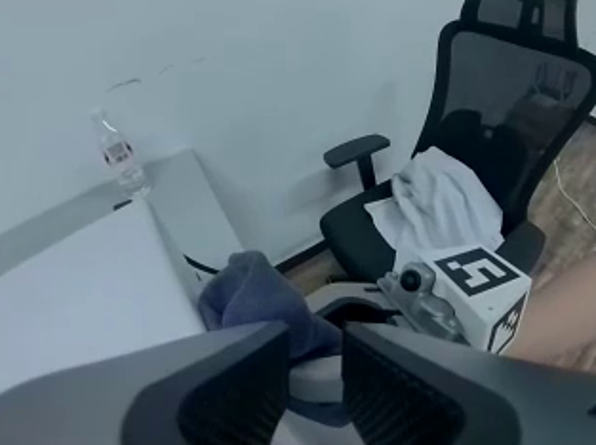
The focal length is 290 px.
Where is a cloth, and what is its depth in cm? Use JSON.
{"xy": [440, 206], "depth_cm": 78.7}
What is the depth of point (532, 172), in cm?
68.2
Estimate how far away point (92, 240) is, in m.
0.16
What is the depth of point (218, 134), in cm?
80.0
